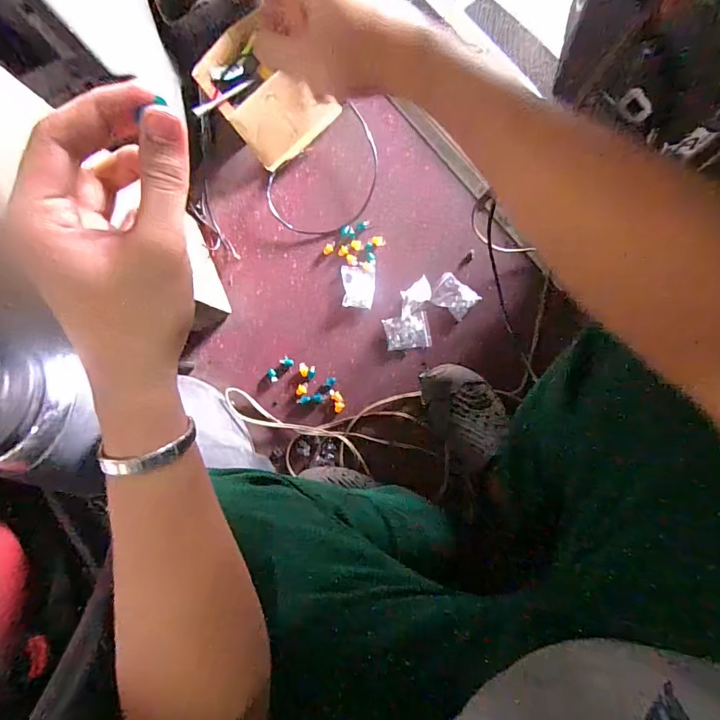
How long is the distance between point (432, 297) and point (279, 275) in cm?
27.9

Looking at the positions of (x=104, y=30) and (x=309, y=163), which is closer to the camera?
(x=104, y=30)

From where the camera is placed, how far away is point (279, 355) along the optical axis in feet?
2.534

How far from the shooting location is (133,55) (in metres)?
0.634

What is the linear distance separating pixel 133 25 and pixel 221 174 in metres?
0.238

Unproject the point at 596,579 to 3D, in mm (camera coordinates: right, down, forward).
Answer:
(152, 141, 278)

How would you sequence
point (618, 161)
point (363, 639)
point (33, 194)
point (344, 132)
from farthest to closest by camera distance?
1. point (344, 132)
2. point (618, 161)
3. point (363, 639)
4. point (33, 194)

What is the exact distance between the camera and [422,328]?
73.5 centimetres

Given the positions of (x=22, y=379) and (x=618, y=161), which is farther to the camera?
(x=22, y=379)

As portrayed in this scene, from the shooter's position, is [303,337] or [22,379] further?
[303,337]

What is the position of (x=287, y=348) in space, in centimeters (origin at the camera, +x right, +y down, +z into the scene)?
(-13.0, -2.1, 77.3)

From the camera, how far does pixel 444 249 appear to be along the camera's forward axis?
72.4cm

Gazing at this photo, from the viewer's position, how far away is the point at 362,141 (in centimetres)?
76.2

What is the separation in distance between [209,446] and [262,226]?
1.352ft

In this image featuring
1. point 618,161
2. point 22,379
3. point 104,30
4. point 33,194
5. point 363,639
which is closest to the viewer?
point 33,194

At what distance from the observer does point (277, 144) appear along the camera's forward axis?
78.4 centimetres

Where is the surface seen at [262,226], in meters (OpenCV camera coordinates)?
(-0.179, -0.244, 0.790)

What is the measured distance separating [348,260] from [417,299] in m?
0.141

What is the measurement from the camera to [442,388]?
716 mm

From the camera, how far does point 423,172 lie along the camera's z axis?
0.723 m

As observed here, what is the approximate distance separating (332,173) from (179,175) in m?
0.621

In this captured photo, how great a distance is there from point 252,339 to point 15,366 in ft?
1.224

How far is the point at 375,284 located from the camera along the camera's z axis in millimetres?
761
